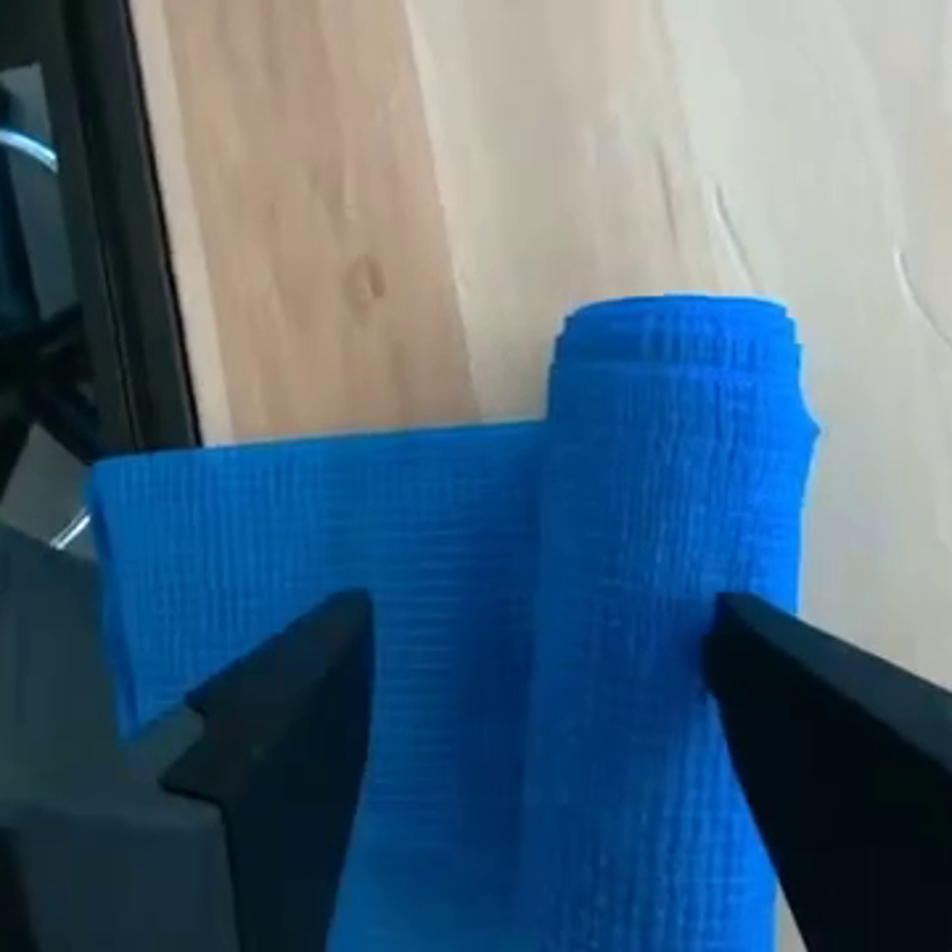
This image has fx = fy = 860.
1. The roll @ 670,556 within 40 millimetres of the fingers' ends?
yes
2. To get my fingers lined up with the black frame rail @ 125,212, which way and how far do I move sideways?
Maybe 7.8 centimetres to the left.
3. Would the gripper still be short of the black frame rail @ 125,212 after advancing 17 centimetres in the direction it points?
no
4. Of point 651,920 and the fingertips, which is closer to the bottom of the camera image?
Point 651,920 is nearer the bottom of the camera image than the fingertips.
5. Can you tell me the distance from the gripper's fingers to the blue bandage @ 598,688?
Estimated at 1.6 centimetres.
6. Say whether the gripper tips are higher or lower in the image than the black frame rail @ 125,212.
The gripper tips are lower in the image.
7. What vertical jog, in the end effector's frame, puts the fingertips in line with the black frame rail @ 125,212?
Move 4.6 centimetres up.
